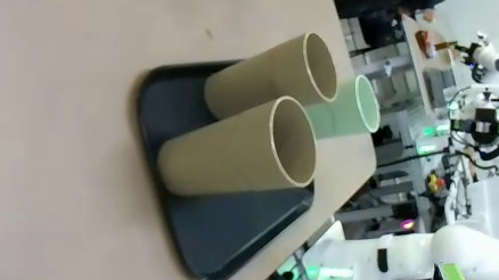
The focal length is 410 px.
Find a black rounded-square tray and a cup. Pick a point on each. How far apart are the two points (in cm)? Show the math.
Black rounded-square tray: pixel (218, 230), depth ≈ 46.2 cm
Cup: pixel (259, 149), depth ≈ 33.8 cm
Offset across the image ≈ 11.5 cm
Depth offset = 46.2 − 33.8 = 12.4 cm
Total distance = √(offset across the image² + depth offset²) = √(11.5² + 12.4²) = 16.9 cm
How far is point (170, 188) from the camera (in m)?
0.405
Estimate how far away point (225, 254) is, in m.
0.460
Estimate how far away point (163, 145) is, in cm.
41.7
